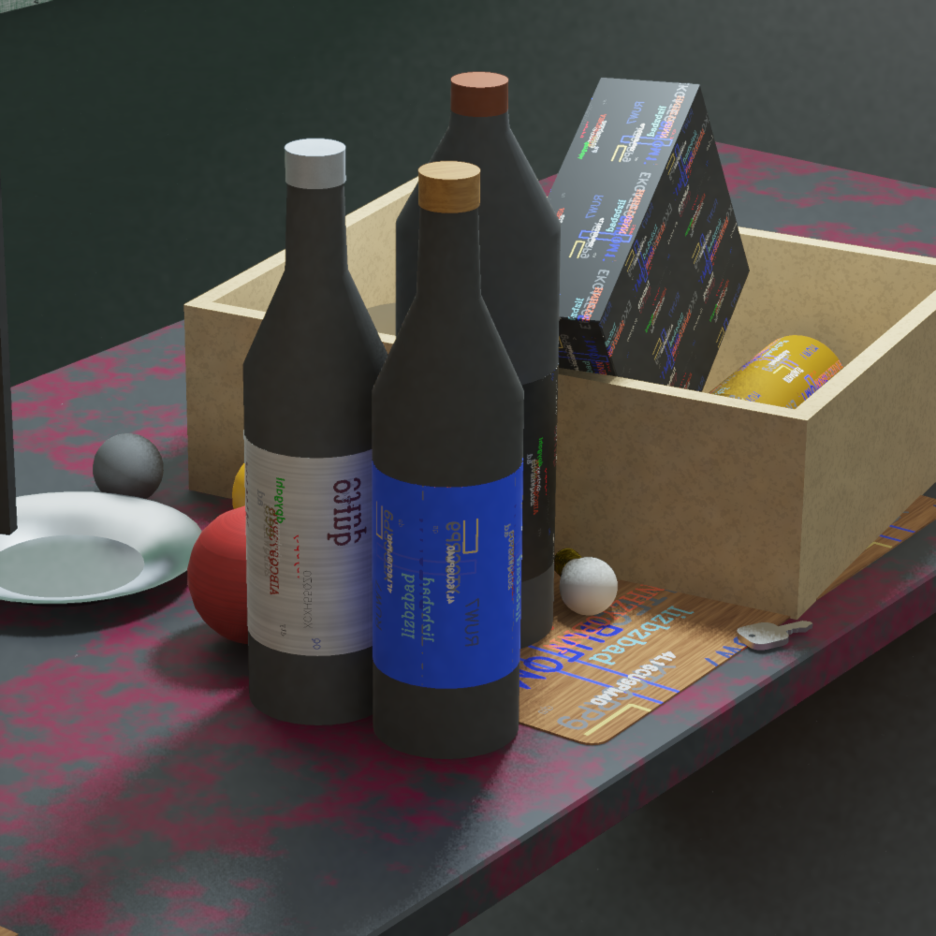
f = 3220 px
Prompt: quick check: the key located at 769,634 or the spot at 753,813 closer to cam?
Response: The key located at 769,634

Prompt: Tell me the distance from the viewpoint to the plate located at 92,548. No need to be exact.
Response: 6ft

Prompt: Can you tell how far the ball located at 128,466 is from the camera? No need to be exact.
Response: 6ft

Prompt: Along the viewing direction, how far away is the bulb located at 585,582? No need to be exact.
Response: 6ft

